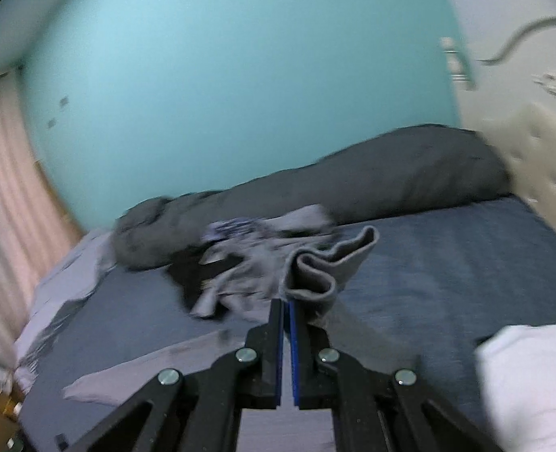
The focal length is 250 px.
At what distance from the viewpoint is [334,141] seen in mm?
1013

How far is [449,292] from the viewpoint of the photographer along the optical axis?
43.5cm

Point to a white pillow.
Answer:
(544, 390)

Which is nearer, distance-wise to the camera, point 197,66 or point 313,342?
point 313,342

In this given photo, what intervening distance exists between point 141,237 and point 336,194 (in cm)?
86.5

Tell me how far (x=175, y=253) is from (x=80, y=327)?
2.084 feet

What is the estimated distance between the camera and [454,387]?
0.269m

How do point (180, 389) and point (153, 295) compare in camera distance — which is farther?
point (153, 295)

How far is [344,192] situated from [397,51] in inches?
26.80

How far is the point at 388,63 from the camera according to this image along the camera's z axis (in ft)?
2.578

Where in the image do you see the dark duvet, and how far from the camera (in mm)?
(407,172), 669 mm

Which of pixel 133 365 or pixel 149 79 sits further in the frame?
pixel 149 79

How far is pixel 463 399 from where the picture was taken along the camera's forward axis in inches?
9.45

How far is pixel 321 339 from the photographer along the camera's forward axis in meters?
0.089

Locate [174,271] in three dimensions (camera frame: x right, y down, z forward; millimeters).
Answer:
(-374, 161, 827)

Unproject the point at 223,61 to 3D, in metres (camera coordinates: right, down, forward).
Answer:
(-0.247, -0.735, 0.909)

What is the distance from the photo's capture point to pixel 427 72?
75.7cm

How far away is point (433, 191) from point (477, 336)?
460mm

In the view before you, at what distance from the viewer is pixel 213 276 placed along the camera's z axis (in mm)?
704
